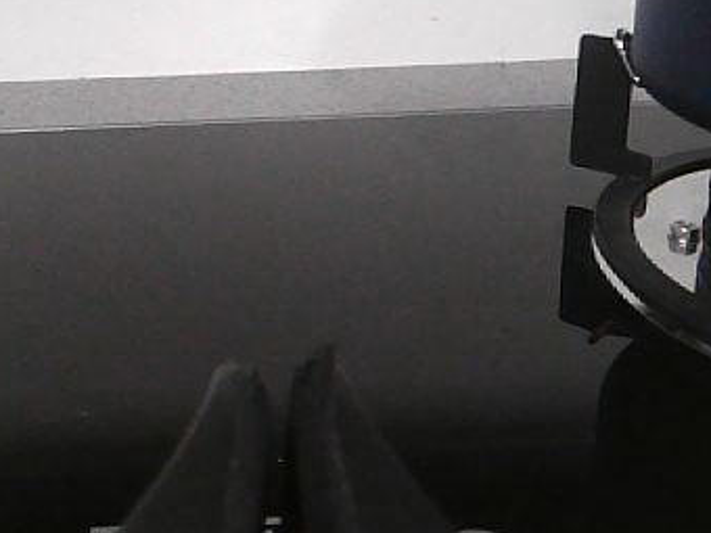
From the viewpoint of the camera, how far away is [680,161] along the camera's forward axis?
394mm

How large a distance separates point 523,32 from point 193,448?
505 mm

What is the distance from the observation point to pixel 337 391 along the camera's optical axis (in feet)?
0.334

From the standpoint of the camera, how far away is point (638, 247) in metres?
0.335

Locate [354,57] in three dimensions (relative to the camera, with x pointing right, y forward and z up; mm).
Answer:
(0, 558, 114)

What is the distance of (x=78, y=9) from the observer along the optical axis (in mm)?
527

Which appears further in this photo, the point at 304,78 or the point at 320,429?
the point at 304,78

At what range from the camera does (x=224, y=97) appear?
1.683 ft

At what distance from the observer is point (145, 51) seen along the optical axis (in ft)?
1.781

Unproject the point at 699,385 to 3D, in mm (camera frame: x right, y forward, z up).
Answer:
(91, 291, -31)

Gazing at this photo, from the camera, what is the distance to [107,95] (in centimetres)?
51.8

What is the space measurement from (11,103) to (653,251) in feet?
1.076

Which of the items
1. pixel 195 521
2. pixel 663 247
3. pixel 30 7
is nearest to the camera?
pixel 195 521

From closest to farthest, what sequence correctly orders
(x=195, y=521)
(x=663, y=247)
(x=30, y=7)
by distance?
(x=195, y=521)
(x=663, y=247)
(x=30, y=7)

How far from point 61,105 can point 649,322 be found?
31.4 cm

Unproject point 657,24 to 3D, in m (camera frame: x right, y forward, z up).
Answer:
(0.085, 0.292, 0.068)

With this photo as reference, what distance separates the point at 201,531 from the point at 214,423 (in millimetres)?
21

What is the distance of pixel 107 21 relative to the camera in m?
0.532

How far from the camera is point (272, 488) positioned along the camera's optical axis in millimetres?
106

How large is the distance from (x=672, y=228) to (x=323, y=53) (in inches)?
10.28

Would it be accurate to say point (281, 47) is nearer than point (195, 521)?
No

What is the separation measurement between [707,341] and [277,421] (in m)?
0.118
